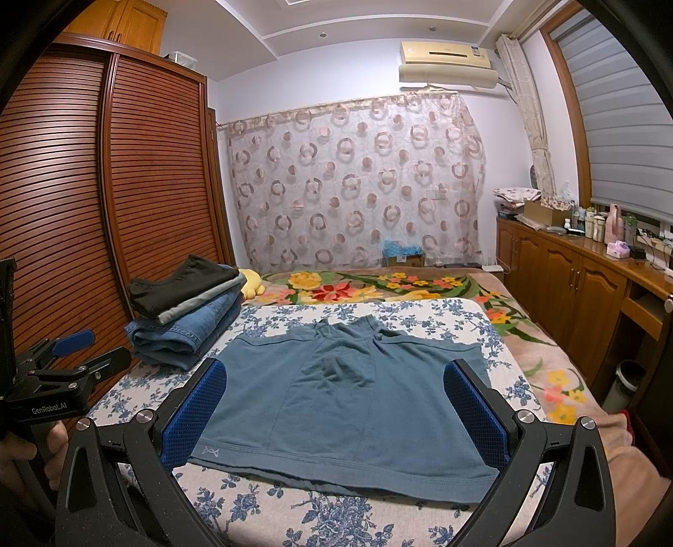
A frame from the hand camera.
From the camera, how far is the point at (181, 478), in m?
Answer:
The depth is 0.167 m.
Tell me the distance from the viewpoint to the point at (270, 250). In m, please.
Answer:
Somewhere near 2.411 m.
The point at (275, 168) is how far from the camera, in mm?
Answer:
The depth is 2123 mm.
